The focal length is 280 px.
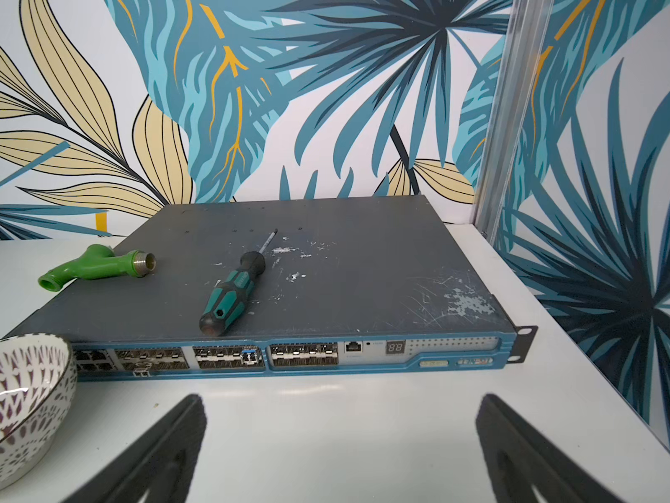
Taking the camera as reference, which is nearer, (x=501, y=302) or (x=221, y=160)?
(x=501, y=302)

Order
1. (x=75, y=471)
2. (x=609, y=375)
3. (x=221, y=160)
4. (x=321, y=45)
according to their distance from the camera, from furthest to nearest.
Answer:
(x=221, y=160) → (x=321, y=45) → (x=609, y=375) → (x=75, y=471)

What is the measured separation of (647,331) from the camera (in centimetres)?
25.0

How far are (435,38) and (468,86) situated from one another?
0.268ft

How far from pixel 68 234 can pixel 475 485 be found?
0.688m

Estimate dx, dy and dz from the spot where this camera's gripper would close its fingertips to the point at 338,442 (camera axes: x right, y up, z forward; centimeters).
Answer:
(0.1, -8.3, 11.6)

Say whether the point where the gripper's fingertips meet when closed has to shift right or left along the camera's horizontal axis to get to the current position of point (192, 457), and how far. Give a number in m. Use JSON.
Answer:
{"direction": "left", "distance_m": 0.047}

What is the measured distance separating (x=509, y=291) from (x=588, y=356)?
0.104 meters

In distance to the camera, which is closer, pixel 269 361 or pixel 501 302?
pixel 269 361

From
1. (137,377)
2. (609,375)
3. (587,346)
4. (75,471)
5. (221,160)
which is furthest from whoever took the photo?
(221,160)

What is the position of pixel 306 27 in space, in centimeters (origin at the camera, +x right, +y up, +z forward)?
(-3.9, 28.8, 38.6)

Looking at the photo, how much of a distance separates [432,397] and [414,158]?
35.2cm

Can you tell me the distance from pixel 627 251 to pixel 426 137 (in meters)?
0.287

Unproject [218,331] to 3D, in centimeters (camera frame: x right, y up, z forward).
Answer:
(-9.3, -5.9, 22.8)

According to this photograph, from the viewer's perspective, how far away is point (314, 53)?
0.400 m

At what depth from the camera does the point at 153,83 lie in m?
0.415

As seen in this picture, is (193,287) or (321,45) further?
(321,45)

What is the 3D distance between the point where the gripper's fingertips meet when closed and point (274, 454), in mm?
150

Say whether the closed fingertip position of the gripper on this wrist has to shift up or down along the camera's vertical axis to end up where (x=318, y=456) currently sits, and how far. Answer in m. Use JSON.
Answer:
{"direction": "down", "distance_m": 0.088}

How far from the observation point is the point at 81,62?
402 millimetres

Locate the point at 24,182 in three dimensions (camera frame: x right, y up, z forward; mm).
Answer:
(-519, 108, 478)

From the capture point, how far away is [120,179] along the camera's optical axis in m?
0.478

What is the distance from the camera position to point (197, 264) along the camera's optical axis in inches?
13.12

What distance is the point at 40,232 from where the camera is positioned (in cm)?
52.1

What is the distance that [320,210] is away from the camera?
442 millimetres

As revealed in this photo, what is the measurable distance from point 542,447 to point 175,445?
0.318 feet

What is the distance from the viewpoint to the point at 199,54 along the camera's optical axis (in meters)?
0.399
